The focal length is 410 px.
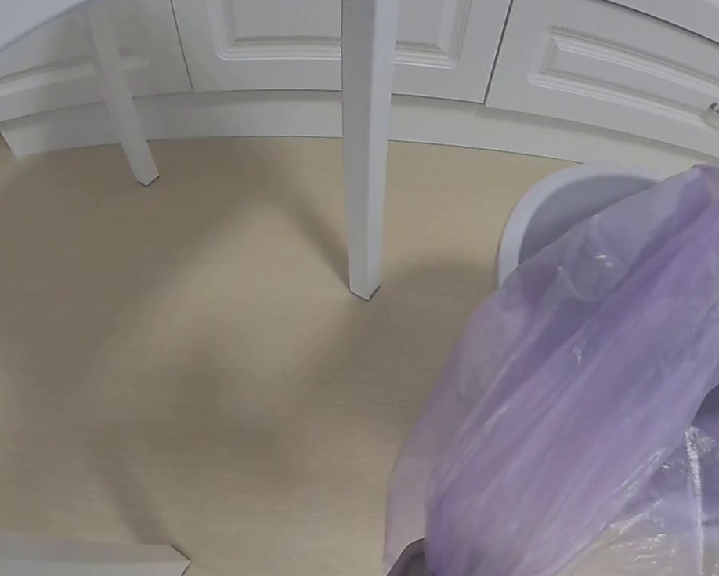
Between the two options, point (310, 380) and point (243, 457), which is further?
point (310, 380)

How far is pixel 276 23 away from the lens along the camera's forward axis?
459 mm

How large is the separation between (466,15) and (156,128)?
0.47 meters

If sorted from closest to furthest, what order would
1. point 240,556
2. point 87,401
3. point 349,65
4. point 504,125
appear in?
point 349,65
point 240,556
point 87,401
point 504,125

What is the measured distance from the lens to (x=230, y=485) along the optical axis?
13.39 inches

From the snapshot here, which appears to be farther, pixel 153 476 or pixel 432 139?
pixel 432 139

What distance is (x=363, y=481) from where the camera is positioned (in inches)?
13.39

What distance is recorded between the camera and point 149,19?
0.45 m

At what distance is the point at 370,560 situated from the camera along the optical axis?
30.0cm

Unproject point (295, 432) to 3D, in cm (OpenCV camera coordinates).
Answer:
(-6.3, 13.2, 36.8)

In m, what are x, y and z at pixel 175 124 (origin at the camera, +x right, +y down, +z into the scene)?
(-0.284, -0.249, 0.594)

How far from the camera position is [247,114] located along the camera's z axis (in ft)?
1.90

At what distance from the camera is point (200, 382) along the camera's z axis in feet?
1.31

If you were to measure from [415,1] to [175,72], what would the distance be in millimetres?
320

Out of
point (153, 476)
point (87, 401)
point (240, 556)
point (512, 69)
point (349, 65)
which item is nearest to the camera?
point (349, 65)

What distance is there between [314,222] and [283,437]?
0.876 feet

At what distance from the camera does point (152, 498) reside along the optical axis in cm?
33.3

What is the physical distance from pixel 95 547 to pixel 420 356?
322mm

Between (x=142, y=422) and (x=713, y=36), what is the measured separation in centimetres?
80.9

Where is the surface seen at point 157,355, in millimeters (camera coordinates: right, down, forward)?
(-217, 66, 416)

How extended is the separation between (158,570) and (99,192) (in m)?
0.51

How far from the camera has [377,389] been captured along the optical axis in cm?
39.1
